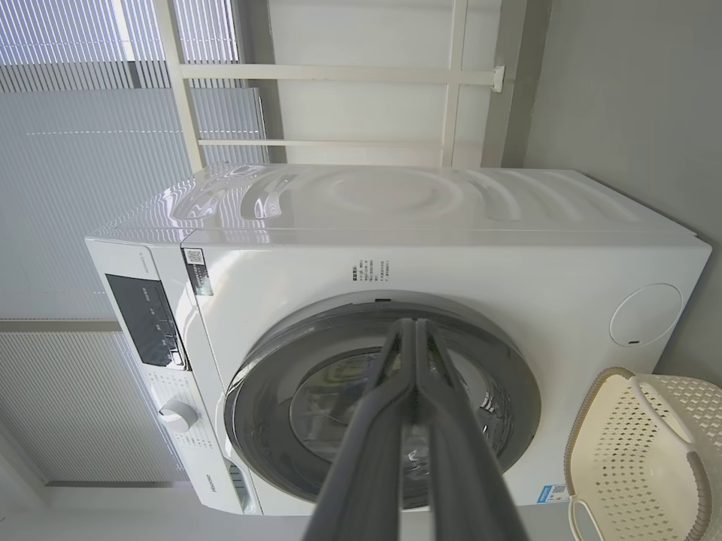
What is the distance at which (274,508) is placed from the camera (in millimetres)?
692

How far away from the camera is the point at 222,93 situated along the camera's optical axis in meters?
1.07

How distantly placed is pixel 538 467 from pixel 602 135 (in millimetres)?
655

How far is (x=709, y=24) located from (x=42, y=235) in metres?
1.82

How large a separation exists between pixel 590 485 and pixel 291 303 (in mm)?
553

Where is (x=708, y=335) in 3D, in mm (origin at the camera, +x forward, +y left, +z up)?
(434, -466, -88)

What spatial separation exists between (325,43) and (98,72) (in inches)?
25.70

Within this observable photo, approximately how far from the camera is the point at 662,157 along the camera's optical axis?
1.691ft

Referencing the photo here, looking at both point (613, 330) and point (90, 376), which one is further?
point (90, 376)

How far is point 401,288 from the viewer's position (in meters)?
0.46

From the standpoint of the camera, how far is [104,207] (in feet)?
4.22

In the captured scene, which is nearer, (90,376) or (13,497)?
(90,376)

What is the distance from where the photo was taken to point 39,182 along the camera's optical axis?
1.26m

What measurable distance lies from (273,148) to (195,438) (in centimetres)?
81.3

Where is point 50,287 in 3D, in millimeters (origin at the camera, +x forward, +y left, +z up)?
(1443, 1138, -63)

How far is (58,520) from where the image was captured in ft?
6.28

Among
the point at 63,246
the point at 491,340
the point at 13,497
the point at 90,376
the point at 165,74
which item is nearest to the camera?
the point at 491,340

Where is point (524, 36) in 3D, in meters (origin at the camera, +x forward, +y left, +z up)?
(0.909, -0.428, 0.618)

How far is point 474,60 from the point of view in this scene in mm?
1027

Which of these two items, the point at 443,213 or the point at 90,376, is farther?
the point at 90,376

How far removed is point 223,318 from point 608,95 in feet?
2.60

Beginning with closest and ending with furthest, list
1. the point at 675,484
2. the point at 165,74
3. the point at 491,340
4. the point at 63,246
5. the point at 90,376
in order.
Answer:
the point at 491,340 < the point at 675,484 < the point at 165,74 < the point at 63,246 < the point at 90,376

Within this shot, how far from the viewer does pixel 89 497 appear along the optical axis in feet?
6.57
